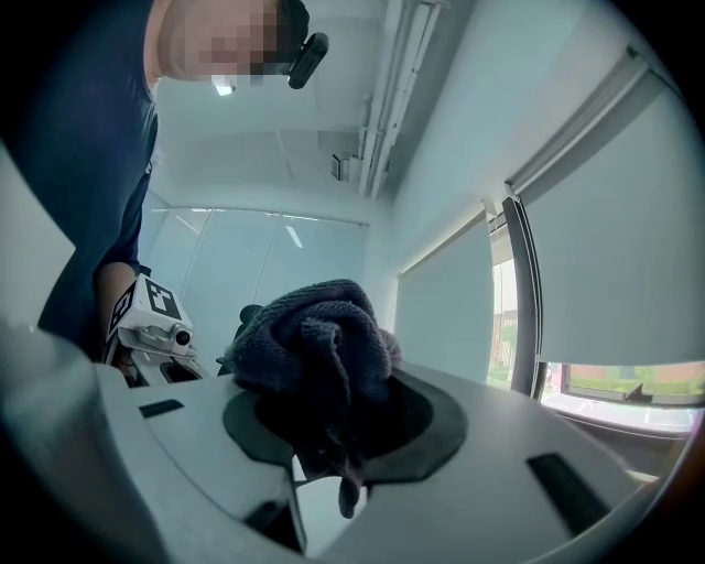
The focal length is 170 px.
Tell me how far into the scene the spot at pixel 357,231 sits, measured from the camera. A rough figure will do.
Somewhere near 1.9 m.
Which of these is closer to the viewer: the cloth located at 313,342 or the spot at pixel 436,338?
The nearer one is the cloth located at 313,342.
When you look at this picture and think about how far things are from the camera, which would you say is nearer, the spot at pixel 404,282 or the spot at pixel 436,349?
The spot at pixel 436,349 is the nearer one.
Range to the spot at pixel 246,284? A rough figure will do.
Somewhere near 1.7 m.
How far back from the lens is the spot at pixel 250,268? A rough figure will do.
About 1.8 m from the camera.
